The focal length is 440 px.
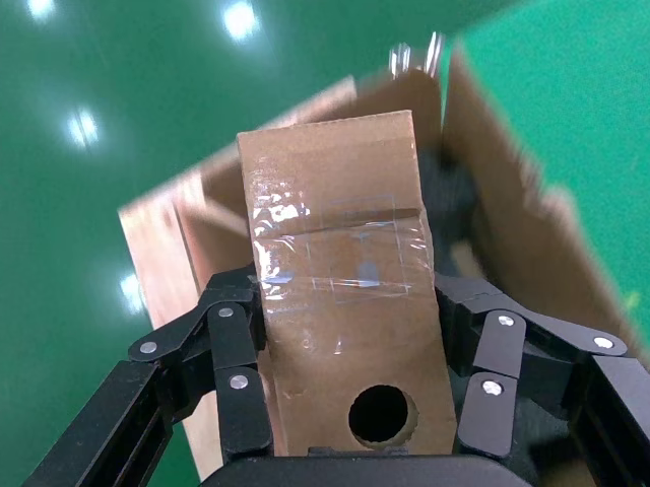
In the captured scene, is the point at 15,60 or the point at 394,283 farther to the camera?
the point at 15,60

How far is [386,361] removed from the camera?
131 mm

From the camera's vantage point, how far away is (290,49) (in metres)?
0.583

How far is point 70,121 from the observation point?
0.632 m

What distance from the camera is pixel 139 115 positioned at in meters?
0.612

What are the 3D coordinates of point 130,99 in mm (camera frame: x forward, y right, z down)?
(618, -278, -205)

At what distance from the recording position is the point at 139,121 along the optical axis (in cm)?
61.2

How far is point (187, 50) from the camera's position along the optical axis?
60.9 centimetres

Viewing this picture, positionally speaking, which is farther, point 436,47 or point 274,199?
point 436,47

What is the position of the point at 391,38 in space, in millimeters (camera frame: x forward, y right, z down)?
(562, 83, -259)

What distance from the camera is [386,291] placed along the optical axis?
133 millimetres

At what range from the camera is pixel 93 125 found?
2.047 feet

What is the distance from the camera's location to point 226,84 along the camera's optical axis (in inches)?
23.37

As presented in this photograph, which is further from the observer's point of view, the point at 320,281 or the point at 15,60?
the point at 15,60

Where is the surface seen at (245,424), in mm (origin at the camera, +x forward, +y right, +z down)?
(83, -15, 35)

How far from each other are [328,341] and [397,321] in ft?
0.070

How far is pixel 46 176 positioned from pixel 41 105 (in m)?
0.112

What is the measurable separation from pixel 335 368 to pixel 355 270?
0.098 feet

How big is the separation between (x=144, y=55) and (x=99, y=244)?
0.278 metres

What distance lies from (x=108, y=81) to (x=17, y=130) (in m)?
0.166
